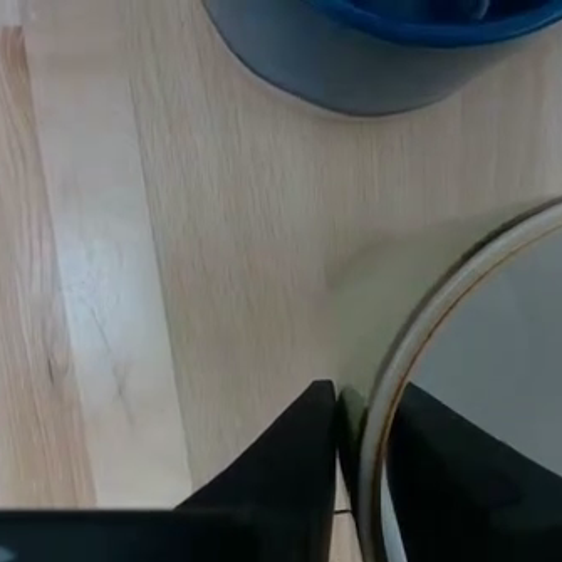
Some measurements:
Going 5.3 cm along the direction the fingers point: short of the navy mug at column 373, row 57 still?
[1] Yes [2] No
2

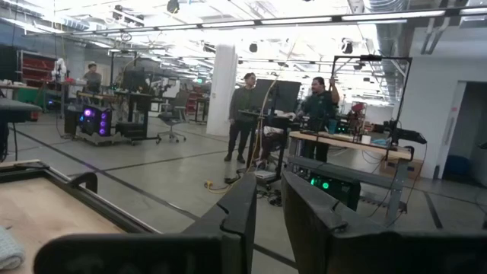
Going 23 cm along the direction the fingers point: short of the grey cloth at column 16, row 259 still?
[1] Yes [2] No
2

